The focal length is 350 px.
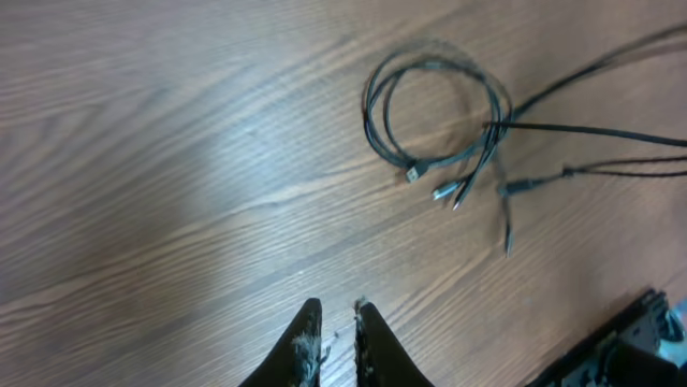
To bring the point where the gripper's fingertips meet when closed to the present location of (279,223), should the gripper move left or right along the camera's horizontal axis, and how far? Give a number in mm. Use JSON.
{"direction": "left", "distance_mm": 62}

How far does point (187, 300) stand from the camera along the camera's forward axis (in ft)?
1.023

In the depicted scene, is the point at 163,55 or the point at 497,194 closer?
the point at 163,55

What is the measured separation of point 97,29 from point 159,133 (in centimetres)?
9.2

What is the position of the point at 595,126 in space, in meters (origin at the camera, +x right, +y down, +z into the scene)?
(0.354, -0.095, 0.488)

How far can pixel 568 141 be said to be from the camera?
470 millimetres

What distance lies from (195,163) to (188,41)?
0.106m

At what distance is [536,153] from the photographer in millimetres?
450

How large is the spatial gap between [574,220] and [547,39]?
0.247 meters

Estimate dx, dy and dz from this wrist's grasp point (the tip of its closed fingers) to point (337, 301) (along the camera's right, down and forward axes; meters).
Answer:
(-0.006, 0.078, 0.268)

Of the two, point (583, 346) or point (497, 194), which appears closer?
point (497, 194)

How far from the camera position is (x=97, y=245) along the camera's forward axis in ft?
0.937

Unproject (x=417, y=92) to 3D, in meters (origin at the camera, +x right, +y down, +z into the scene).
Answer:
(0.080, -0.111, 0.384)

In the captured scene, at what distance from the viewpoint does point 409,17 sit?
37.6cm

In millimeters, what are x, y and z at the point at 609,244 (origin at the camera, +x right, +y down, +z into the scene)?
(391, 75, 511)

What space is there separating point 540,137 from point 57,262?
0.532 meters

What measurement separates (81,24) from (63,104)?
0.066m

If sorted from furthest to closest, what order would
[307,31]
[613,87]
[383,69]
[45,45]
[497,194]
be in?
[613,87]
[497,194]
[383,69]
[307,31]
[45,45]

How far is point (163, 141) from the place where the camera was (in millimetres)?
299

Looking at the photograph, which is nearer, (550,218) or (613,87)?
(550,218)

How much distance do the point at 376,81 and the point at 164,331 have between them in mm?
313

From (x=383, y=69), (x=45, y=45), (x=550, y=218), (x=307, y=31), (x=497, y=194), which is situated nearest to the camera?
(x=45, y=45)

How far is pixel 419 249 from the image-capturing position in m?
0.395

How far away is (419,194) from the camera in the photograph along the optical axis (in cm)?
39.1

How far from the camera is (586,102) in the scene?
18.87 inches

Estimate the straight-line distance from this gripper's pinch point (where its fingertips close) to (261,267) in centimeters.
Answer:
25.4

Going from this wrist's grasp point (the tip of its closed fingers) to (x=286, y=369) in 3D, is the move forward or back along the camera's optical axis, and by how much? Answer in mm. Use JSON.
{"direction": "back", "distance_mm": 36}
